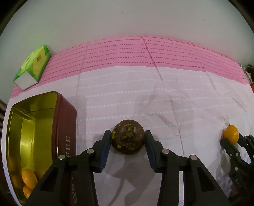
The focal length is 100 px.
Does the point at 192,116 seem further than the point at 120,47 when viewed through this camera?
No

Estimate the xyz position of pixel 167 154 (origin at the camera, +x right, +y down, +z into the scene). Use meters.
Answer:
(0.033, 0.039, 0.070)

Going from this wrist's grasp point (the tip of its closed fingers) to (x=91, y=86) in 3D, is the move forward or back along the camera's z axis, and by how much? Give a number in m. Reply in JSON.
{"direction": "forward", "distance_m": 0.030}

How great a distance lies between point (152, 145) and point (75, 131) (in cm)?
10.8

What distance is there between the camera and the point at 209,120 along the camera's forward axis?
12.9cm

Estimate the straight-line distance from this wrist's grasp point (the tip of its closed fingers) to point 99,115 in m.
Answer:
0.047

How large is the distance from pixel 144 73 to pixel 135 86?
1.39 inches

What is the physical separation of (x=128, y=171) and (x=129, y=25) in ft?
1.065

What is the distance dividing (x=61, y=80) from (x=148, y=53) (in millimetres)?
206

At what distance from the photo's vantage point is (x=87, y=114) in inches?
5.48

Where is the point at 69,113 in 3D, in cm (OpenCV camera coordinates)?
(-8.0, 0.9, 11.8)

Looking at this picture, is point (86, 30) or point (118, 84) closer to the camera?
point (118, 84)

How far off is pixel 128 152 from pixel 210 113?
0.161m

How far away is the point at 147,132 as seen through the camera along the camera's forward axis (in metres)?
0.107

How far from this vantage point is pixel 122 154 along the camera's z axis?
11.5 cm

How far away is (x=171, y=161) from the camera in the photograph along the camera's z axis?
0.061 meters

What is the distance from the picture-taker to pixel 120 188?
0.094m

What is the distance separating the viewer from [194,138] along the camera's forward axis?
11.9cm

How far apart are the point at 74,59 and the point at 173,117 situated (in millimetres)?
252

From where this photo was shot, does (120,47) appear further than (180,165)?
Yes

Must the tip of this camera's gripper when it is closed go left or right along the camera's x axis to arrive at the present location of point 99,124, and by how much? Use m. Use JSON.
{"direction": "left", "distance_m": 0.039}

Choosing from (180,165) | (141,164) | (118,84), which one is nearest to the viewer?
(180,165)

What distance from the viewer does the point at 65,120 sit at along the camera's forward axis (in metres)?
0.106

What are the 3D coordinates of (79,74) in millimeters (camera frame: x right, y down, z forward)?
(-97, -67, 175)

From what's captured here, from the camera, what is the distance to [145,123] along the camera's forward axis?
132 millimetres

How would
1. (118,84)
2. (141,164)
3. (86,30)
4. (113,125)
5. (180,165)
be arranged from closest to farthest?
1. (180,165)
2. (141,164)
3. (113,125)
4. (118,84)
5. (86,30)

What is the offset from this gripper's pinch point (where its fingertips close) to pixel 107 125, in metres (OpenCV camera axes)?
(-0.028, -0.010, 0.001)
